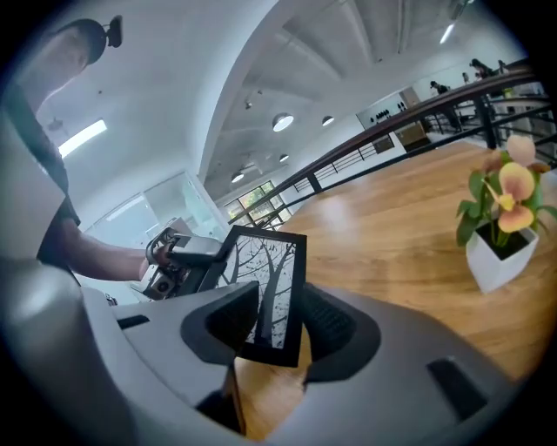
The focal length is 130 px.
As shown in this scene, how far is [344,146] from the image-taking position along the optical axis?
73.6 centimetres

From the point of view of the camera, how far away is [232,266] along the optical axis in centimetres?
14.0

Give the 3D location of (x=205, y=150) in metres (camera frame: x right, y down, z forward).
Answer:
(-1.167, -1.089, 1.768)

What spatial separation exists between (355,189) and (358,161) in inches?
219.58

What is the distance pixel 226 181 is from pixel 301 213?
4801mm

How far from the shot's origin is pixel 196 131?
63.52 inches

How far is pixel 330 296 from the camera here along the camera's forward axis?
0.080 metres

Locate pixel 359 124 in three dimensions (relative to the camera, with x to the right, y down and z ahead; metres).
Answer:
(3.125, -3.782, 4.067)

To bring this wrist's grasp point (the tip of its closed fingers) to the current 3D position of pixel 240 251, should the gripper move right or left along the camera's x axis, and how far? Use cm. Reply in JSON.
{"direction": "left", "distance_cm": 4.1}

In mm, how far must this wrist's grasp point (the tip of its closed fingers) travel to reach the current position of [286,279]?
24

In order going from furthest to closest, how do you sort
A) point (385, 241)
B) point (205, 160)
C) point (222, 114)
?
1. point (205, 160)
2. point (222, 114)
3. point (385, 241)

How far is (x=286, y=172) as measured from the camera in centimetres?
665.0

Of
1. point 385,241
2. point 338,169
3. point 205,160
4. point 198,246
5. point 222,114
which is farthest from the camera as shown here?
point 338,169

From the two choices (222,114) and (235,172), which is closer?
(222,114)

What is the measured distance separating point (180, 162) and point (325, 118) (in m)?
5.043

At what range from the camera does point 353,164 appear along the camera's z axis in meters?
4.885

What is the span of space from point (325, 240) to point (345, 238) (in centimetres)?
6.0

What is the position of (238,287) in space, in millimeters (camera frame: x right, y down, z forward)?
(-33, 52, 93)

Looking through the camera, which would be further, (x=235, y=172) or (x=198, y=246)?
(x=235, y=172)

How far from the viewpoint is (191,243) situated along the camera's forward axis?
152 millimetres

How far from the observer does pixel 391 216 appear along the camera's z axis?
0.866 ft

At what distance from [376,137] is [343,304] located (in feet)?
2.981

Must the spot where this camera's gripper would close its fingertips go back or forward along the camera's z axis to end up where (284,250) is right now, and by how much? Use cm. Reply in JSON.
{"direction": "forward", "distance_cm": 4.8}

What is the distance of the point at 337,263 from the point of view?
257 mm

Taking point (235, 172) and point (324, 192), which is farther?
point (235, 172)

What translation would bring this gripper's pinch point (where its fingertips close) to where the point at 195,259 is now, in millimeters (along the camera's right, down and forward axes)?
(-100, -3, 39)

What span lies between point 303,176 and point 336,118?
5.239 m
